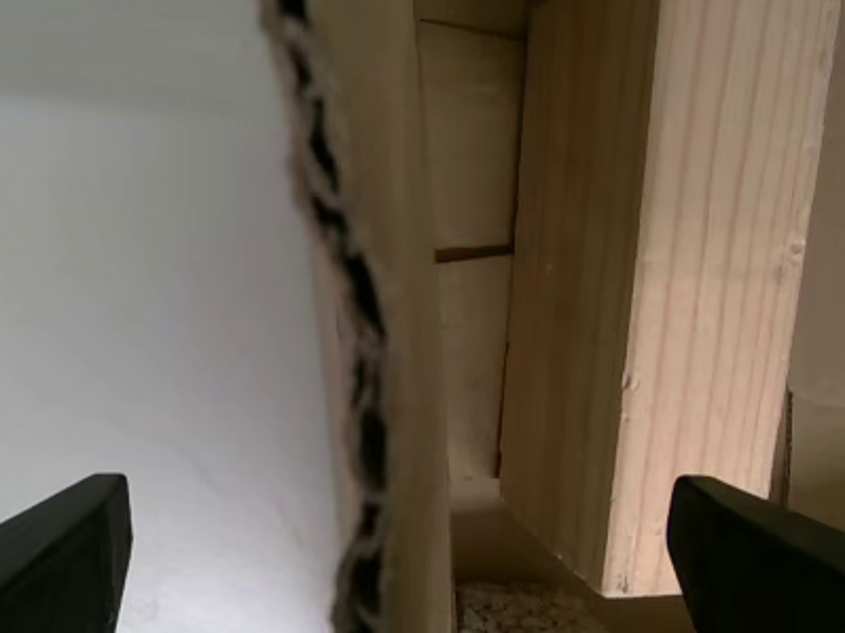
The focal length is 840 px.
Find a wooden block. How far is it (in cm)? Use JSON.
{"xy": [680, 64], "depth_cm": 14.7}
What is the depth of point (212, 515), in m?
0.227
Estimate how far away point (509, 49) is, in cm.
20.6
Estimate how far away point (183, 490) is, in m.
0.224
